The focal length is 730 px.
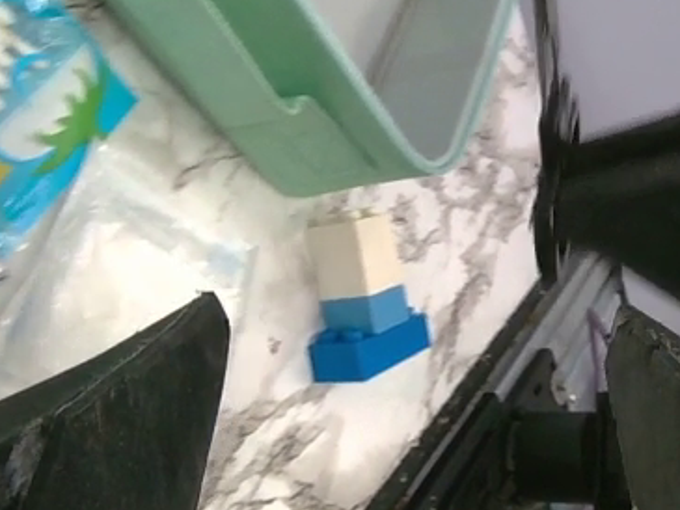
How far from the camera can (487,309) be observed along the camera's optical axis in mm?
523

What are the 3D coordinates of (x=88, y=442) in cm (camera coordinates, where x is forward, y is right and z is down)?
(10.1, -3.2, 2.4)

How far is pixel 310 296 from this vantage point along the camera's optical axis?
1.227ft

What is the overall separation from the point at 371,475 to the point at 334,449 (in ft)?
0.12

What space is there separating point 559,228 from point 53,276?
0.18 metres

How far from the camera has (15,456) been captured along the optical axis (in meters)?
0.09

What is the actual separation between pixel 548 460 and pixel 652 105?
35.8cm

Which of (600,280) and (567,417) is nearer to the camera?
(567,417)

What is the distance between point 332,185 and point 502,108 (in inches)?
11.11

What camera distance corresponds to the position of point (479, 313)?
512 millimetres

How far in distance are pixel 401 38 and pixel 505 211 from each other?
18.0 centimetres

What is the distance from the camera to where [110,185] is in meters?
0.29

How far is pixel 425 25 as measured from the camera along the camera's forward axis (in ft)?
1.44

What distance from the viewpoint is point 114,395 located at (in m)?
0.11

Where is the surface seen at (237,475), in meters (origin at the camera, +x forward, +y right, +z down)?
(0.327, -0.043, 0.095)

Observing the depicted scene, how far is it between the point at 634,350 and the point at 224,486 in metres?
0.24

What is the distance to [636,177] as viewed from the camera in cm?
18.0

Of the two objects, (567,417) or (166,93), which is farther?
(567,417)

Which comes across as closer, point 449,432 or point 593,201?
point 593,201

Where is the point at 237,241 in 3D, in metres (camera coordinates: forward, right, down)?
(0.340, -0.045, -0.007)

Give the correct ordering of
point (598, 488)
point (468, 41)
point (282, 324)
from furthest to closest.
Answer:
1. point (598, 488)
2. point (468, 41)
3. point (282, 324)

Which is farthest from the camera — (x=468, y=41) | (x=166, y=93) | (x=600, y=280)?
(x=600, y=280)

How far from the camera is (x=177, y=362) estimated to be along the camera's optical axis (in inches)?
5.20
